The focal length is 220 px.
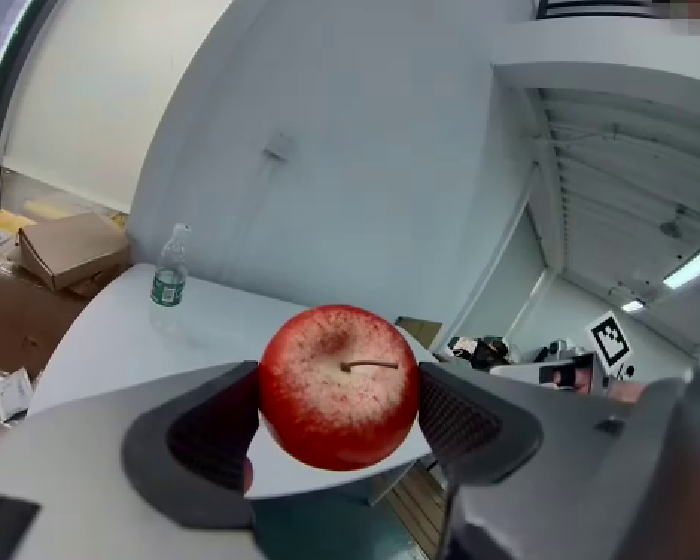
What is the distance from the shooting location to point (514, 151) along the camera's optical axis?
1.300 metres

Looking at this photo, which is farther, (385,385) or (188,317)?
(188,317)

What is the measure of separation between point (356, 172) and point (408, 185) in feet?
0.940

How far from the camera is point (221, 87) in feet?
1.450

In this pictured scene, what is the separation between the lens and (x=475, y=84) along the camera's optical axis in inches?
33.82

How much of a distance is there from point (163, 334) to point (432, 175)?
117.1 centimetres

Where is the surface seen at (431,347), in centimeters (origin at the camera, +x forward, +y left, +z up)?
(183.6, -68.8, -58.1)

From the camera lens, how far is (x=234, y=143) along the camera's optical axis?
54.4 cm

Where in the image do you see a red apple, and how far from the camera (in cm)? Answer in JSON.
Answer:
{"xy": [338, 386], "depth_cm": 7.6}

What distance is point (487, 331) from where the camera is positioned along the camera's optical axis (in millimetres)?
3417

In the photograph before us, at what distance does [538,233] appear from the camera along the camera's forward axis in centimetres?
281.2

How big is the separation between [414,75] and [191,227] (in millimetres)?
1027

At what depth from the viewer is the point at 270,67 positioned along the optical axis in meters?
0.476

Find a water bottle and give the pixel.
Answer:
(169, 274)

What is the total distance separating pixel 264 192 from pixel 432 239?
35.85 inches

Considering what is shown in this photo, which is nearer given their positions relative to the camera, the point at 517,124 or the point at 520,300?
the point at 517,124

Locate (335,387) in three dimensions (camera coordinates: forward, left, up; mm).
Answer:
(76, 5, -38)

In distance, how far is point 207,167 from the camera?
536 mm

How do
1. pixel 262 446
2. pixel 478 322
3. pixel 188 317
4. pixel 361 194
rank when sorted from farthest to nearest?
pixel 478 322 → pixel 361 194 → pixel 188 317 → pixel 262 446
